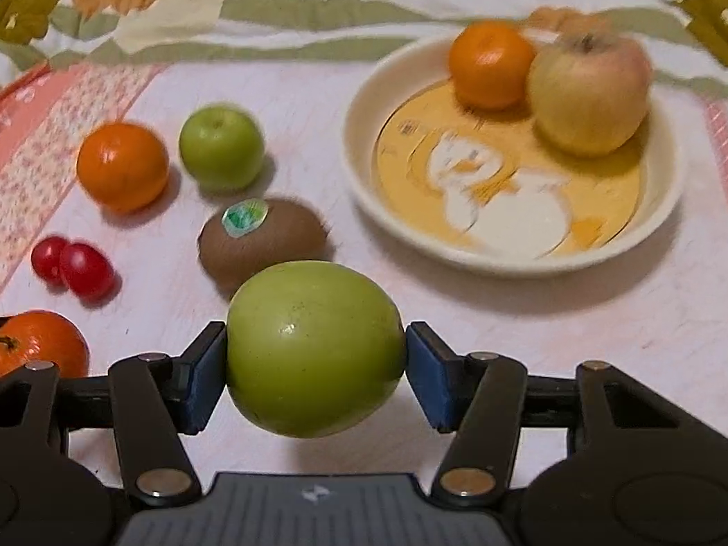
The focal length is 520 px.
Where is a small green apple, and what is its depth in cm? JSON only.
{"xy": [219, 138], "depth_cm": 29.2}
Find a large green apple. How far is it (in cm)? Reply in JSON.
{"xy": [315, 335], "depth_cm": 12.0}
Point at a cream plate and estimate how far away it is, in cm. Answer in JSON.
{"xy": [411, 70], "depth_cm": 33.1}
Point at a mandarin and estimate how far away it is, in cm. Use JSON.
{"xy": [488, 57], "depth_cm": 29.0}
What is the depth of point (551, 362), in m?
0.206
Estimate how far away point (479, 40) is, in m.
0.296
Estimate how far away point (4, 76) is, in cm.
92.2
